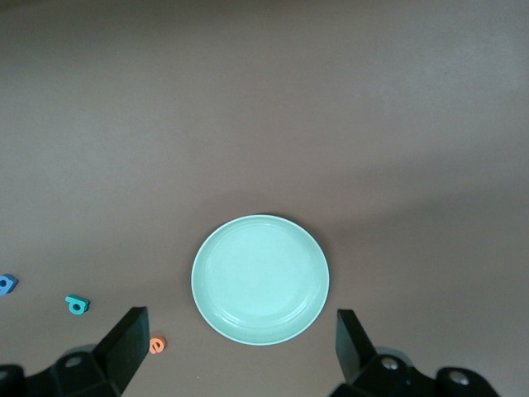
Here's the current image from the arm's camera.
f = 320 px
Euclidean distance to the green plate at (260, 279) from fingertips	32.1 cm
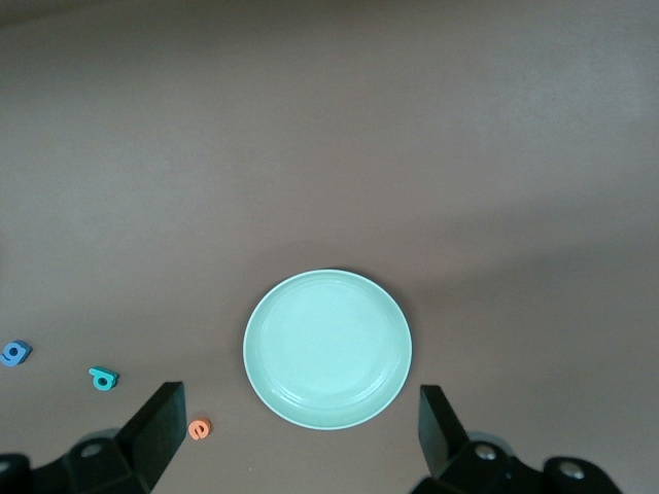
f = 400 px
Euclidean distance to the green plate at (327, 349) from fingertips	33.1 cm
